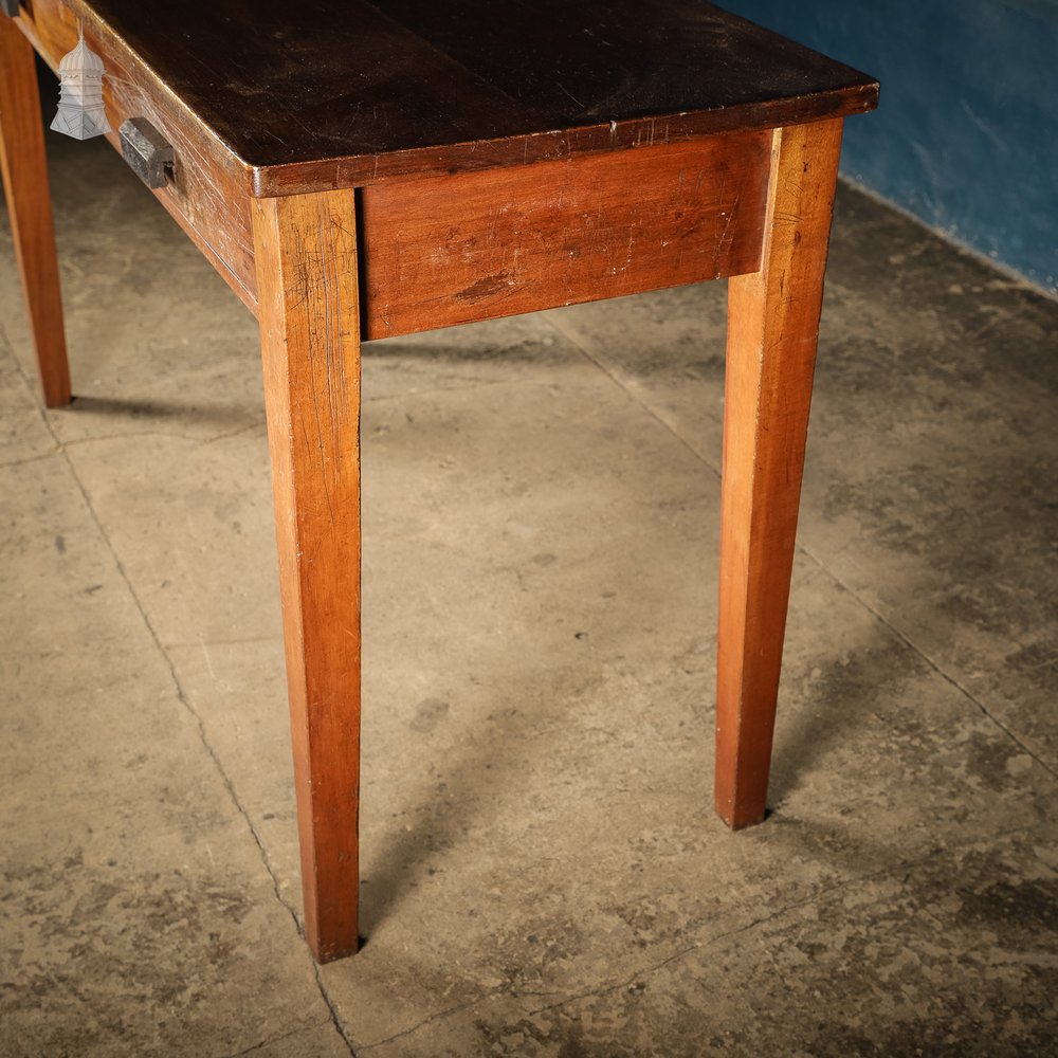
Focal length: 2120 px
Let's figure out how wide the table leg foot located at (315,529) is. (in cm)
6.7 cm
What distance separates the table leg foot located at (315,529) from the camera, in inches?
70.0 in
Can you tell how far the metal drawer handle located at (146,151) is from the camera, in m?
1.828 m
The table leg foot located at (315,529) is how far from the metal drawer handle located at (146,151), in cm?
36.3 cm
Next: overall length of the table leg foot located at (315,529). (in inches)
25.1 in
